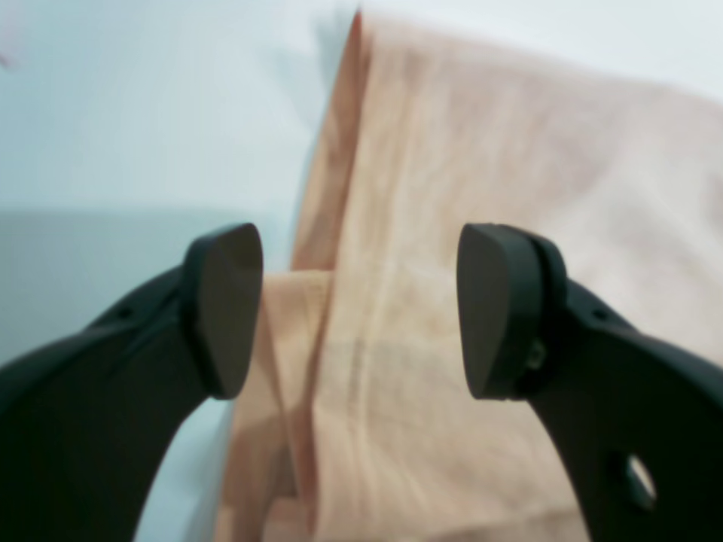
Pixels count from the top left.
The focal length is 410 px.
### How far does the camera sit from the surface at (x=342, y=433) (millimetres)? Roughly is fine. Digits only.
157

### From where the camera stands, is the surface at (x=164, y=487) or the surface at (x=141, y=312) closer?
surface at (x=141, y=312)

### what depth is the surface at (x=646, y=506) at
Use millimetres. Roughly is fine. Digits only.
61

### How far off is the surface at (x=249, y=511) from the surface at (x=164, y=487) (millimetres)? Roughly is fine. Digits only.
33

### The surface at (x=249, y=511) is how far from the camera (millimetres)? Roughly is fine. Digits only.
154

